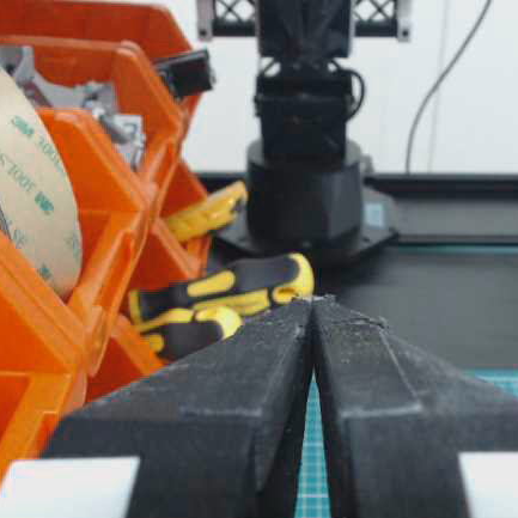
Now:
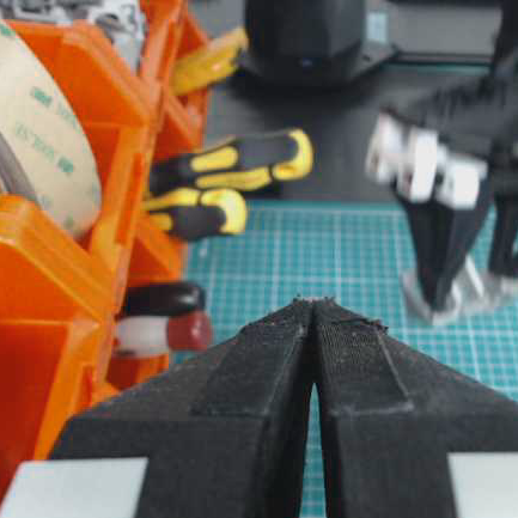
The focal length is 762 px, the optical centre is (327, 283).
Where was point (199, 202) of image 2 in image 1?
[193, 319]
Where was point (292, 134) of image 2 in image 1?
[293, 256]
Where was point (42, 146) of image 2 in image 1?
[19, 175]
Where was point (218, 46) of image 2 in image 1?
[217, 197]
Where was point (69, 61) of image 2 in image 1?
[61, 139]
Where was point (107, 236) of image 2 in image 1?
[86, 299]
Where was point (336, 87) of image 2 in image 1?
[337, 266]
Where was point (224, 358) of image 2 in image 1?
on the gripper
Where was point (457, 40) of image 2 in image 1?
[453, 225]
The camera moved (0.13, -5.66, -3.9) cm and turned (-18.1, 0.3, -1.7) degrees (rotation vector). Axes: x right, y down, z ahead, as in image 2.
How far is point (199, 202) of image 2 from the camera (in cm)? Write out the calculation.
In image 1: (193, 319)
Lens distortion: small
With the camera's turn undone = (193, 319) rotated by (18.1, -0.3, 1.7) degrees = (186, 69)
Shift in y = 69 − 202 = -133 px
Pixels from centre = 69 − 283 = -214 px
Depth = (focal length × move down − pixels from centre × move ahead) ÷ shift = (762 × (-5.66) − (-214) × (-3.9)) ÷ (-133) = (-4312.92 − 834.6) ÷ (-133) = -5147.52 ÷ (-133) = 38.7 cm
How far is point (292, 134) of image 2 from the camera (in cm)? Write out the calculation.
In image 1: (293, 256)
Lens distortion: small
With the camera's turn undone = (293, 256) rotated by (18.1, -0.3, 1.7) degrees = (291, 3)
Shift in y = 3 − 134 = -131 px
Pixels from centre = 3 − 283 = -280 px
Depth = (focal length × move down − pixels from centre × move ahead) ÷ shift = (762 × (-5.66) − (-280) × (-3.9)) ÷ (-131) = (-4312.92 − 1092) ÷ (-131) = -5404.92 ÷ (-131) = 41.3 cm
